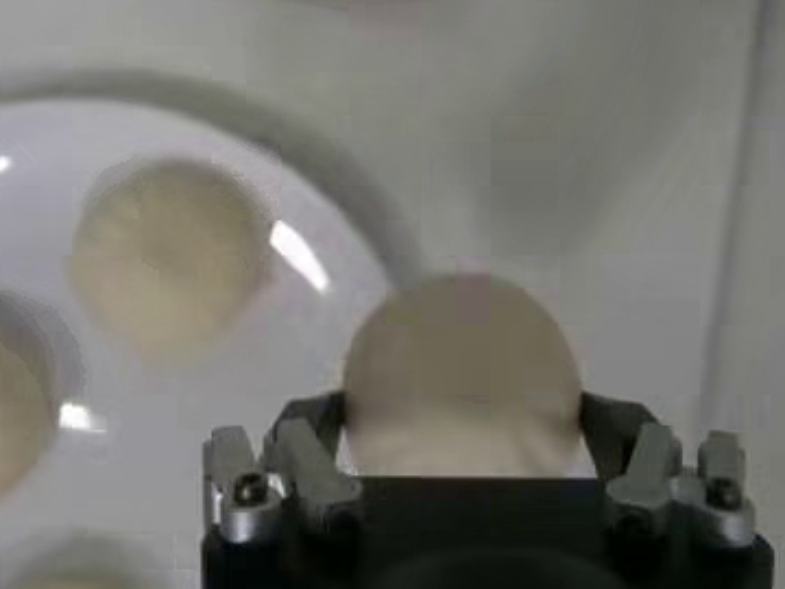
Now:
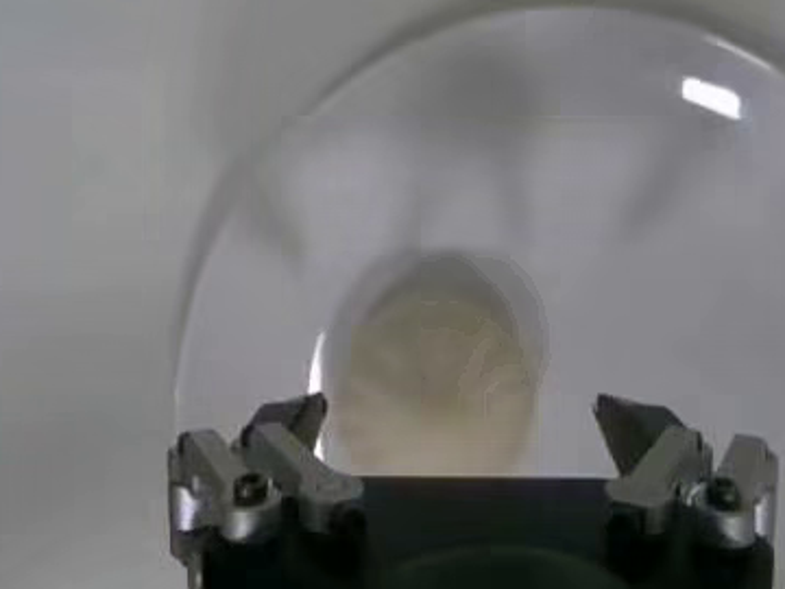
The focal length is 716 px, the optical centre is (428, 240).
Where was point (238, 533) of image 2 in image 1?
on the gripper
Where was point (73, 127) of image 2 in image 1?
out of view
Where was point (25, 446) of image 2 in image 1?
out of view
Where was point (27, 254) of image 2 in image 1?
out of view
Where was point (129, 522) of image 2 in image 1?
out of view
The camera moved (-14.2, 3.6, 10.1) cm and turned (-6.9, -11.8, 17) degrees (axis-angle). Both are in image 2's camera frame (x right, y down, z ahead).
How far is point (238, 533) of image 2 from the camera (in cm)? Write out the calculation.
Same point in image 1: it moves with the camera, so can't triangulate
Estimated depth ≈ 14.2 cm
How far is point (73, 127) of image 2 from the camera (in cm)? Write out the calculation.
Same point in image 1: out of view, so can't triangulate
Estimated depth ≈ 28.9 cm
